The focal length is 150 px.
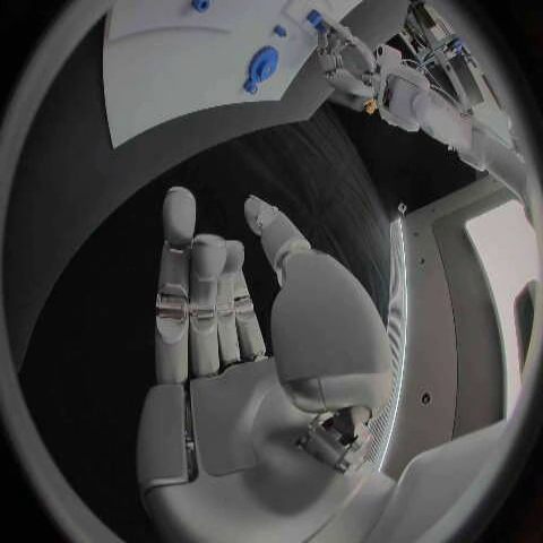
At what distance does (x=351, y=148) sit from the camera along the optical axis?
2.128 meters

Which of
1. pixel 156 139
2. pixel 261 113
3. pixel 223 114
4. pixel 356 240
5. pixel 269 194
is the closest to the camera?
pixel 156 139

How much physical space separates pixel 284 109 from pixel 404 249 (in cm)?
298.8

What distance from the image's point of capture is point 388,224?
107.87 inches

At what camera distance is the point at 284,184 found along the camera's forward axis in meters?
0.947

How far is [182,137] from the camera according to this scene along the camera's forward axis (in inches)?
8.01

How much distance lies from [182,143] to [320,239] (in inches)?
39.48

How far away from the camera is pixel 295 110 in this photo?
0.444 metres

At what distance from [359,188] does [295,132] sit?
1.245m

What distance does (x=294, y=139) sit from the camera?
1137mm

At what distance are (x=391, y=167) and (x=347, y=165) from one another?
1.502 metres

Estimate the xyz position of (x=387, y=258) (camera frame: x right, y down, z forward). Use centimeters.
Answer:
(205.0, -16.7, 212.3)

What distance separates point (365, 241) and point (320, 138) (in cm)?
111.1

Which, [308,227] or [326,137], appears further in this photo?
[326,137]

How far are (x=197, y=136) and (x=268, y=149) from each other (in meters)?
0.847

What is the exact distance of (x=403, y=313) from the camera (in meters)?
1.590

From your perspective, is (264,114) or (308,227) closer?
(264,114)

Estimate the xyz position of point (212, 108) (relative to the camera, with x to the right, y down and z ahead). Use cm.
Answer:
(-9.6, -22.9, 19.9)

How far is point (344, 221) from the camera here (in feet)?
4.403

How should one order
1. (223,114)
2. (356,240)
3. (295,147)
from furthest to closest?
(356,240)
(295,147)
(223,114)

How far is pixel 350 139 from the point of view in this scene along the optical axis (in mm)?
2273

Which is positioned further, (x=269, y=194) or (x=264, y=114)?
(x=269, y=194)

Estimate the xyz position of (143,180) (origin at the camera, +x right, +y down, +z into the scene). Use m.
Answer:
(-0.216, -0.126, 0.195)
